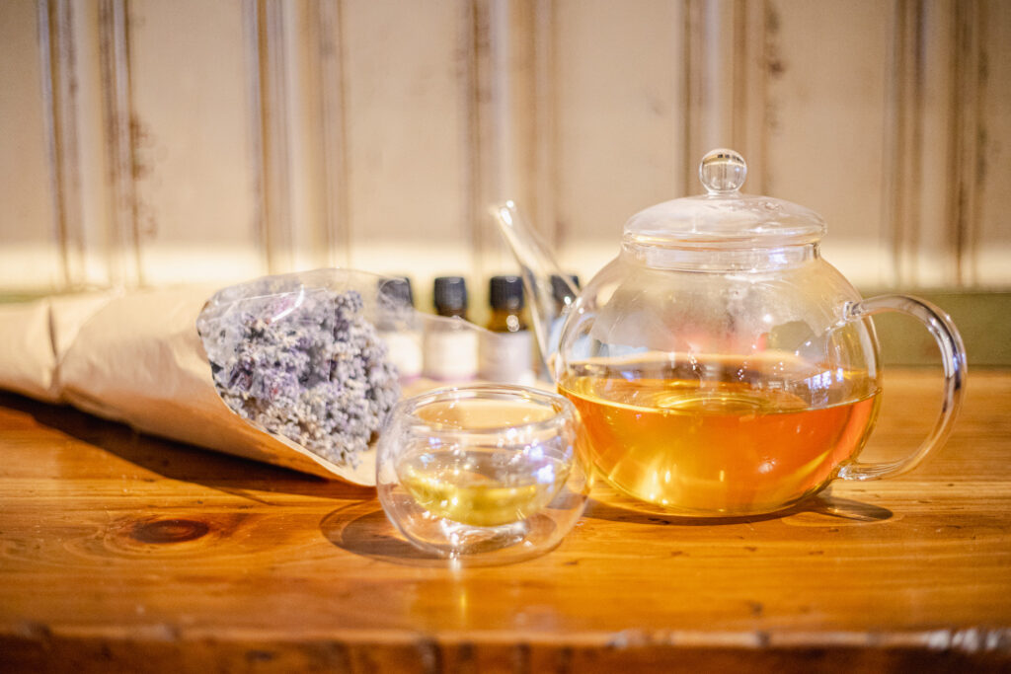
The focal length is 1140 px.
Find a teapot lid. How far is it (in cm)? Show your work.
Position in the image: (724, 213)
Edges: (625, 223), (818, 215)
Size in the image = sqrt((818 - 625)^2 + (223 - 215)^2) = 193 px
Actual size: about 7.4 cm
Depth = focal length * actual size / size in the image = 1140 * 7.4 / 193 = 43.7 cm
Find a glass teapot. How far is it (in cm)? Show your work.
Position in the image: (723, 351)
Edges: (493, 210), (945, 436)
Size in the image = sqrt((945 - 493)^2 + (436 - 210)^2) = 505 px
Actual size: about 19.3 cm
Depth = focal length * actual size / size in the image = 1140 * 19.3 / 505 = 43.6 cm
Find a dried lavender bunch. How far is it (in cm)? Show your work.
Position in the image: (304, 368)
Edges: (223, 313), (381, 420)
Size in the image = sqrt((381 - 223)^2 + (420 - 313)^2) = 191 px
Actual size: about 8.4 cm
Depth = focal length * actual size / size in the image = 1140 * 8.4 / 191 = 50.1 cm
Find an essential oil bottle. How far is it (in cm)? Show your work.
Position in the image: (506, 336)
Edges: (505, 276), (508, 383)
Size in the image = sqrt((508 - 505)^2 + (383 - 276)^2) = 107 px
Actual size: about 6.4 cm
Depth = focal length * actual size / size in the image = 1140 * 6.4 / 107 = 68.2 cm
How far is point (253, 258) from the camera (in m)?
0.833
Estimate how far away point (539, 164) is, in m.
0.806
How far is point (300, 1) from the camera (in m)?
0.798
